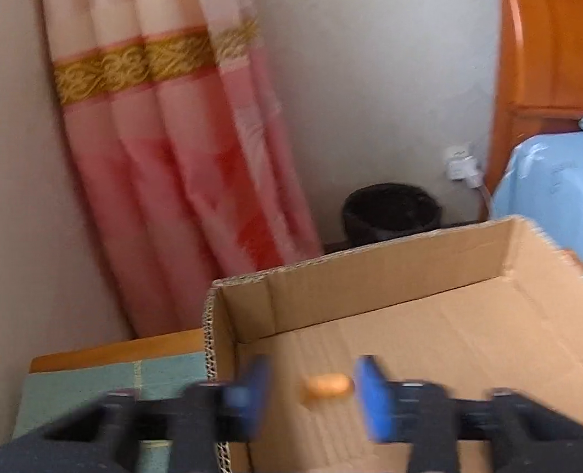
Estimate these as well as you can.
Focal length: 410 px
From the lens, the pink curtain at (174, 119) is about 21 inches away.
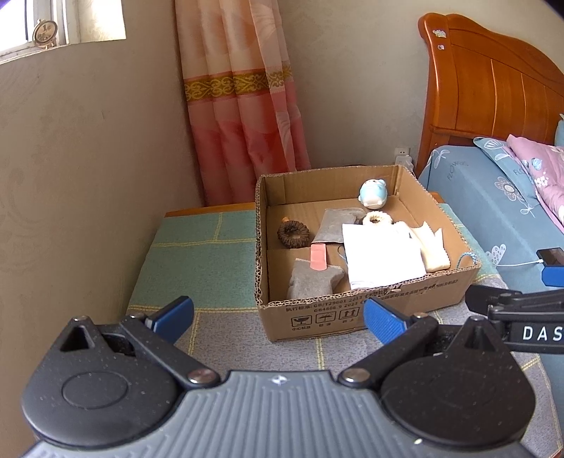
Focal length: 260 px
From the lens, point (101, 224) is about 12 inches away.
